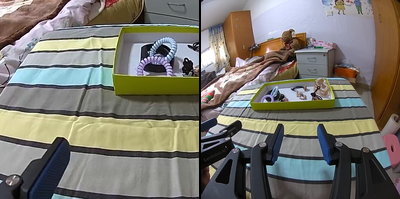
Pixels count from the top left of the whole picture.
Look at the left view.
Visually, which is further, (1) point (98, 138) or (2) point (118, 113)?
(2) point (118, 113)

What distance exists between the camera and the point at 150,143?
0.210 metres

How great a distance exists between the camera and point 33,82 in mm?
322

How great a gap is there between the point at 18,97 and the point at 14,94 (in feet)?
0.050

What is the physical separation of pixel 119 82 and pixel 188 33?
0.191m

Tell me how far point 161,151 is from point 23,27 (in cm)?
64.3

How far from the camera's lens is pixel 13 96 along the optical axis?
303mm

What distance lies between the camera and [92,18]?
0.817 meters

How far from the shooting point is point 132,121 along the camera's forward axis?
23.7 centimetres

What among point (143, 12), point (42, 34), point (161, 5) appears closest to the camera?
point (42, 34)

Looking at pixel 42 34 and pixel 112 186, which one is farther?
pixel 42 34

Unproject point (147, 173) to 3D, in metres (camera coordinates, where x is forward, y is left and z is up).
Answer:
(0.187, -0.046, -0.075)

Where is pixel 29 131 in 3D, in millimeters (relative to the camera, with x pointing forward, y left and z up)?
(248, 93, -42)

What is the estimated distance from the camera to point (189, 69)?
0.260 meters

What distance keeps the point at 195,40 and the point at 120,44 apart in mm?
150

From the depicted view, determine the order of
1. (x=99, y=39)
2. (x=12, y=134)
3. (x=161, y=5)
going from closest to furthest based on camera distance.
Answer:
(x=12, y=134), (x=99, y=39), (x=161, y=5)

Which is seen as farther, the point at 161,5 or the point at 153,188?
the point at 161,5

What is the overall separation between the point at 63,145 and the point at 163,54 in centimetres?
26.4

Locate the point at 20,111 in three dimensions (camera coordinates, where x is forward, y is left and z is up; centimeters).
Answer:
(27.6, 11.6, -1.9)

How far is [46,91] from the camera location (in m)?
0.300

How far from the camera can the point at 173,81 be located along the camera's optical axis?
236mm

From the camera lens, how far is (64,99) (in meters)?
0.281

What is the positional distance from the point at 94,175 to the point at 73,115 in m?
0.088
